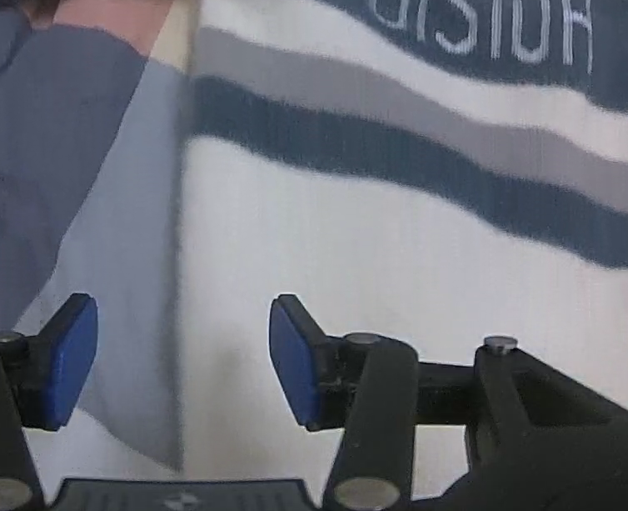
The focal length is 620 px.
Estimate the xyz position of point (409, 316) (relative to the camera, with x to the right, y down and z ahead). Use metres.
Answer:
(0.036, 0.023, 0.232)

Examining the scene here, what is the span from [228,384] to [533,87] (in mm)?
207

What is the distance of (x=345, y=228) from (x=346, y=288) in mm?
25

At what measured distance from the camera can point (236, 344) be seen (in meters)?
0.213

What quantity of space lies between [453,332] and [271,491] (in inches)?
6.97

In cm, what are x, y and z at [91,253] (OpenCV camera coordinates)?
(-8.6, 0.0, 23.5)

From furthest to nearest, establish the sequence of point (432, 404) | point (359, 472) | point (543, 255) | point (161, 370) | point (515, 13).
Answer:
1. point (515, 13)
2. point (543, 255)
3. point (161, 370)
4. point (432, 404)
5. point (359, 472)

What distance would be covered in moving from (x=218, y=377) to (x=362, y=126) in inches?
4.76

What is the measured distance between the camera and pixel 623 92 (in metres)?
0.307

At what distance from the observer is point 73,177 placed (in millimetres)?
248

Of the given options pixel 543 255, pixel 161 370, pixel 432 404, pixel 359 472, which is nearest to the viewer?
pixel 359 472

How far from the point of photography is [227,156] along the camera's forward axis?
0.795ft

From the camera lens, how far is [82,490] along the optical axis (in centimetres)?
6.2

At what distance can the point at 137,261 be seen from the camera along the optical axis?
9.40 inches

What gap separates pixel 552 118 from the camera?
0.291m

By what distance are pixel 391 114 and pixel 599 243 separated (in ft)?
0.380

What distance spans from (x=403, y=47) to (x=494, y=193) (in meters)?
0.086

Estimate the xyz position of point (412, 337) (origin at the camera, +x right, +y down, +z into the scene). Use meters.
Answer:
(0.037, 0.030, 0.229)

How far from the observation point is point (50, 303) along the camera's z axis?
21.8cm

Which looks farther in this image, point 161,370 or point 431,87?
point 431,87

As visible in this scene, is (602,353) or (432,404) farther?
(602,353)

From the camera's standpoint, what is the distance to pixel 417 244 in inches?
9.70

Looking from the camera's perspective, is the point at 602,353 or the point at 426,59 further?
the point at 426,59
